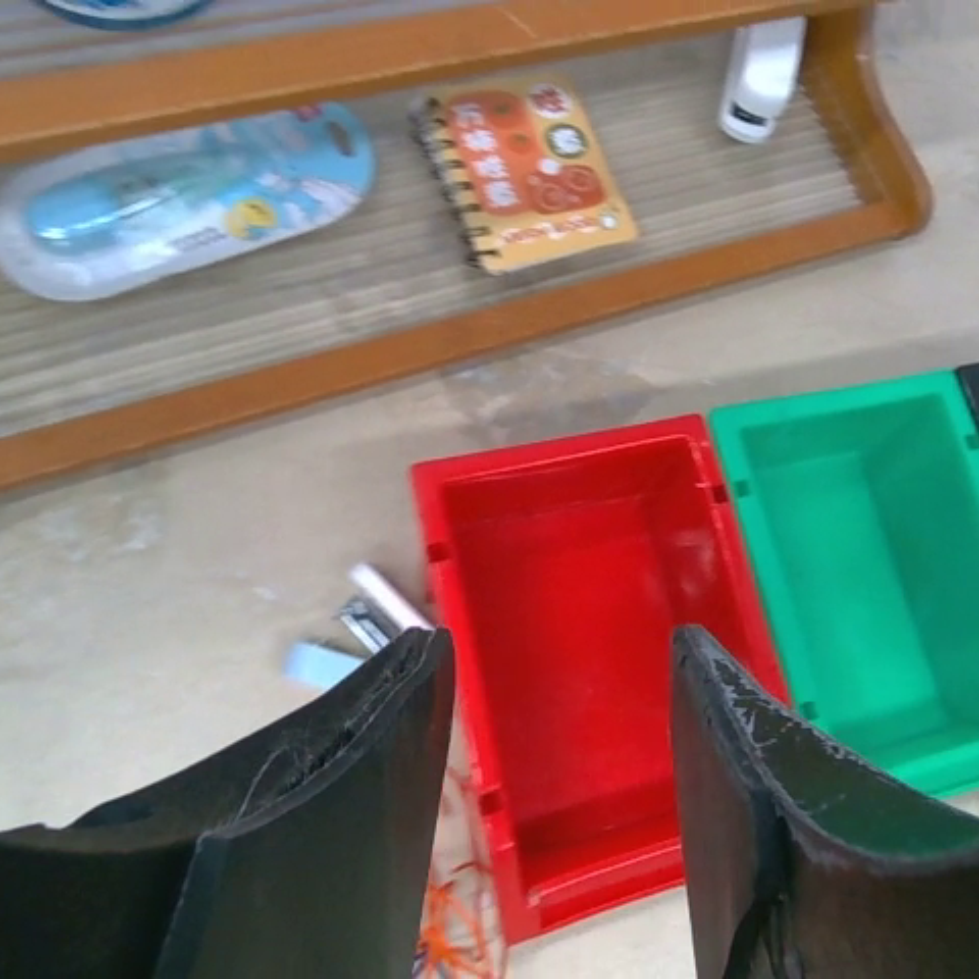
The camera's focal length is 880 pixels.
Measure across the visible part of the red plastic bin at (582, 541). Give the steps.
Physical size ≈ 18.1 cm
Edges: (572, 436), (652, 892)
Size in pixels = √((652 - 572)² + (892 - 436)²) = 463 px
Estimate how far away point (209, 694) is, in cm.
35.8
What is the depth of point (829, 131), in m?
0.51
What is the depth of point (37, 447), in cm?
34.9
